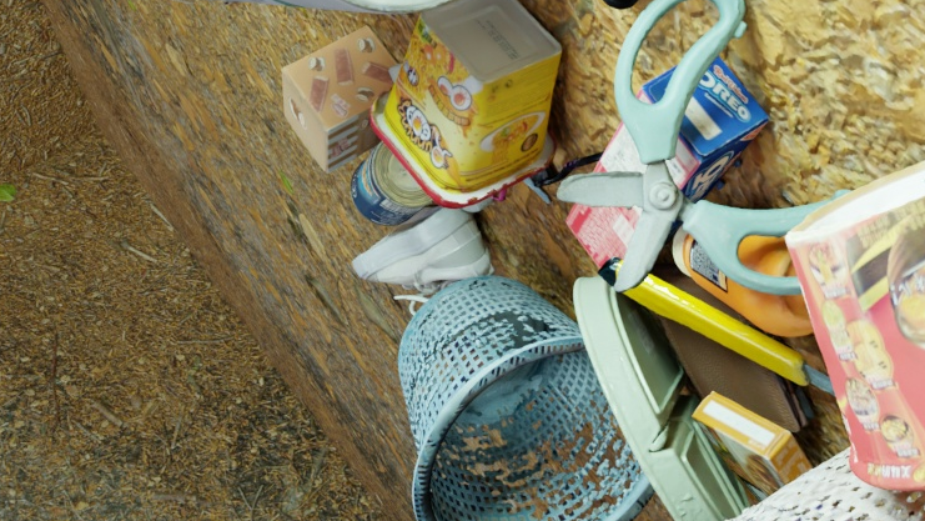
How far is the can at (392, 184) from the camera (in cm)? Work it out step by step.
Edge pixels: (375, 145), (429, 208)
Real span across the line of sight ≈ 8.0 cm
Span in the image = √((429 - 375)² + (208 - 145)²) = 83 px
Focal length ≈ 1150 px
Depth = focal length × real span / span in the image = 1150 × 8.0 / 83 = 110.8 cm
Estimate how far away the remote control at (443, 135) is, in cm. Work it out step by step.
Edge pixels: (441, 44), (441, 205)
Real span across the line of sight ≈ 14.5 cm
Span in the image = 205 - 44 = 161 px
Depth = focal length × real span / span in the image = 1150 × 14.5 / 161 = 103.6 cm
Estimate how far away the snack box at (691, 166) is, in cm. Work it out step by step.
Edge pixels: (567, 225), (742, 82)
Real span across the line of sight ≈ 14.0 cm
Span in the image = √((742 - 567)² + (225 - 82)²) = 226 px
Depth = focal length × real span / span in the image = 1150 × 14.0 / 226 = 71.2 cm
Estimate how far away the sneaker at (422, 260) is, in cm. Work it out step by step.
Edge pixels: (355, 272), (473, 216)
Real span across the line of sight ≈ 13.4 cm
Span in the image = √((473 - 355)² + (272 - 216)²) = 131 px
Depth = focal length × real span / span in the image = 1150 × 13.4 / 131 = 117.6 cm
